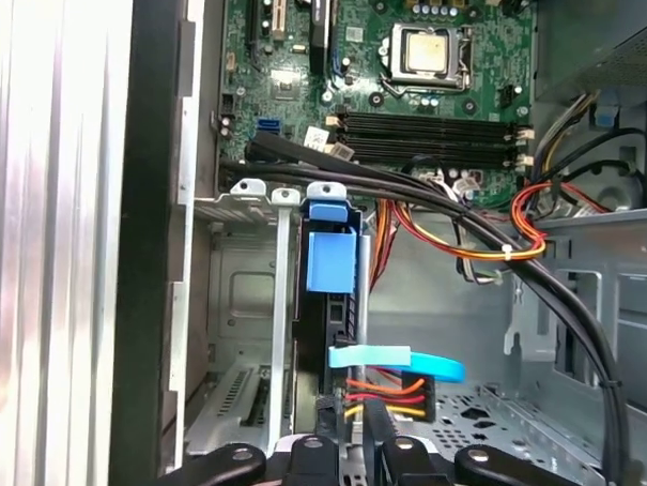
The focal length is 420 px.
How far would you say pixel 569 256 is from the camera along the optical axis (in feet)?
0.93

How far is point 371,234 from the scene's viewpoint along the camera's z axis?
279 mm

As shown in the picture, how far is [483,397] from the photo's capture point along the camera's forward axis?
32.9 cm

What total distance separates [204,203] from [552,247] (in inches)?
9.74

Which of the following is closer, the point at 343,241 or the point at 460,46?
the point at 343,241

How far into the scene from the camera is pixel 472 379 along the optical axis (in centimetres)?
34.7

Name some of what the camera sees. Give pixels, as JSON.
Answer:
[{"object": "red-yellow power plug", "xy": [385, 392]}, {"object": "blue data cable", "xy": [413, 362]}]

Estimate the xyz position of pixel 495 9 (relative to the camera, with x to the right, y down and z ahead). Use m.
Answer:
(0.140, -0.189, 0.340)

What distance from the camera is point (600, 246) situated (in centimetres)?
25.2

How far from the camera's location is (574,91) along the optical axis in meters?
0.33

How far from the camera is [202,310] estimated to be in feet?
1.02

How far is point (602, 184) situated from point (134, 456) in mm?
384

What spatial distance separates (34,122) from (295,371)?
0.31 meters

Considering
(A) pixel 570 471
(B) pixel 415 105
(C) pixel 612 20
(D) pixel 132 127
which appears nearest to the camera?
(D) pixel 132 127

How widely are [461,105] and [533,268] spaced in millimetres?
152

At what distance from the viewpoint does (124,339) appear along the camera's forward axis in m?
0.16

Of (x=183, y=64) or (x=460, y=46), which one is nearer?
(x=183, y=64)

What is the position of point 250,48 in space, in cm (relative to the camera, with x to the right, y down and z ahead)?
(-5.6, -15.0, 32.7)
